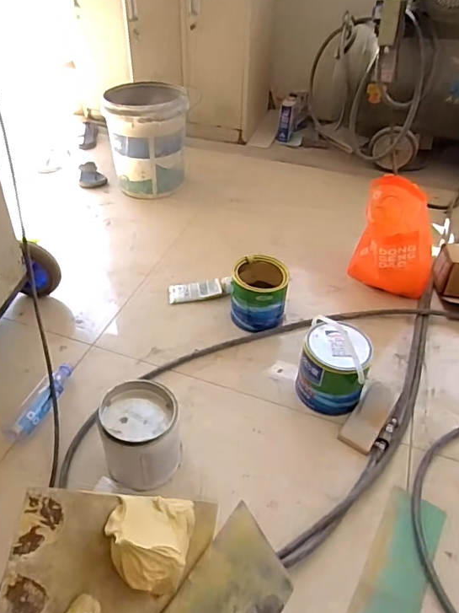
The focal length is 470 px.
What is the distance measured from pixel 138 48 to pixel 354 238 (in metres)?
1.245

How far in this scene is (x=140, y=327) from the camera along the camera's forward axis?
4.307 ft

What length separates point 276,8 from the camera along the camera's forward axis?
223.5 centimetres

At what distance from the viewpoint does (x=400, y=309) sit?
1.395m

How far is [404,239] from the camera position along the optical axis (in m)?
1.232

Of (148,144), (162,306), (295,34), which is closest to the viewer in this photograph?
(162,306)

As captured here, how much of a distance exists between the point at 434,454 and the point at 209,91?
1.790 metres

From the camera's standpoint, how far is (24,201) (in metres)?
1.705

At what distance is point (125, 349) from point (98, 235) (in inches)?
21.71

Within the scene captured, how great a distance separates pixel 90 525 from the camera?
34.0cm

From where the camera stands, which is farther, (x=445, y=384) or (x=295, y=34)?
(x=295, y=34)

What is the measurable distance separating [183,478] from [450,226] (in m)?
1.302

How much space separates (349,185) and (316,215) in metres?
0.241

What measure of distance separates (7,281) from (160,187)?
0.798m

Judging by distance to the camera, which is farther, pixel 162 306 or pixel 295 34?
pixel 295 34

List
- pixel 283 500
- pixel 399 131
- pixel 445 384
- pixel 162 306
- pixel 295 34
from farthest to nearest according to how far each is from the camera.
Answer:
1. pixel 295 34
2. pixel 399 131
3. pixel 162 306
4. pixel 445 384
5. pixel 283 500

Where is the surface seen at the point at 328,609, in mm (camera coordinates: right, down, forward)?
(166, 511, 836)

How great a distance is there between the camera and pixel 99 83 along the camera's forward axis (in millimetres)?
2348

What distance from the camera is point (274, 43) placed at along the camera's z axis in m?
2.350

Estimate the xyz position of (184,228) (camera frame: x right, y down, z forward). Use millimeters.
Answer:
(-163, -286, 1689)

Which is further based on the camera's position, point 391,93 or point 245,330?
point 391,93

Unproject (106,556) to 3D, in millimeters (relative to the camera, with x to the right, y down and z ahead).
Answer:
(-89, 179, 345)

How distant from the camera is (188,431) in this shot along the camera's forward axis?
105.3cm
